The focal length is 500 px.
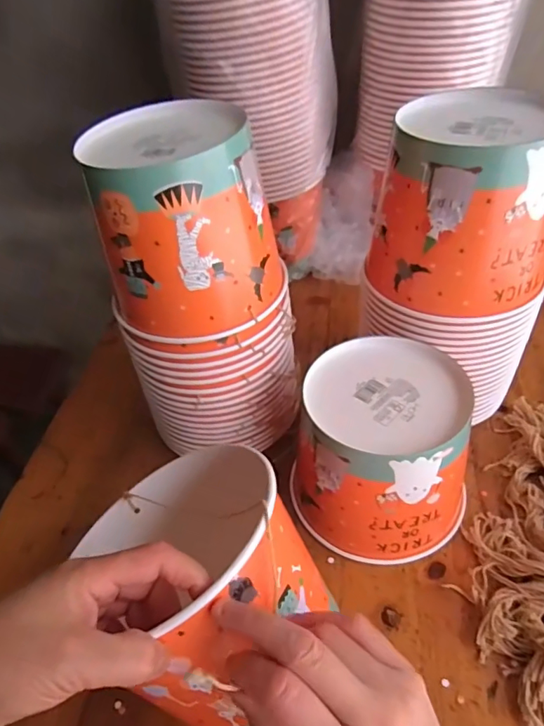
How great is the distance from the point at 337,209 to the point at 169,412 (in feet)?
1.41

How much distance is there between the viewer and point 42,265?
110.3cm

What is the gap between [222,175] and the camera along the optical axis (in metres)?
0.36

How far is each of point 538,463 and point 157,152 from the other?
433 millimetres

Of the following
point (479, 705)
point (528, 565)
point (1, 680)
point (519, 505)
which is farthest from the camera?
point (519, 505)

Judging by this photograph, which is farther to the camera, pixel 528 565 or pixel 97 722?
pixel 528 565

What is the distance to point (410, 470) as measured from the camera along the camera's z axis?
1.176ft

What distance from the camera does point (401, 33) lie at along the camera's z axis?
0.59 m

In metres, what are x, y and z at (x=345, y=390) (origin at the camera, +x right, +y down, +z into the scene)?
(0.059, 0.024, 0.411)

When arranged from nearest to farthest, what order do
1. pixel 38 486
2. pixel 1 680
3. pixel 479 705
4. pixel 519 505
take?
pixel 1 680 < pixel 479 705 < pixel 519 505 < pixel 38 486

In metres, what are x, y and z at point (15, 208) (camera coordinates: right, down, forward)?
(-0.523, -0.311, 1.028)

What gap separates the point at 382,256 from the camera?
45.7 centimetres

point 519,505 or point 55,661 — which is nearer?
point 55,661

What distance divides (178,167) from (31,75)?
672mm

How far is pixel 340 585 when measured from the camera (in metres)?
0.42

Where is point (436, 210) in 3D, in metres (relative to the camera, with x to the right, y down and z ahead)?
(0.125, -0.114, 0.396)

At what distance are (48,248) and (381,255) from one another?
86.6 centimetres

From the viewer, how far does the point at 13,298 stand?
3.716ft

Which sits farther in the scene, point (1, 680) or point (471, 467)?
point (471, 467)

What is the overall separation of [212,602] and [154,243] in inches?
9.74

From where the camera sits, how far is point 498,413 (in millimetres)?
533

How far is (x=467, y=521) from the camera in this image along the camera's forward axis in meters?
0.45

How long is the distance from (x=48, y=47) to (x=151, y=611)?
86.9cm
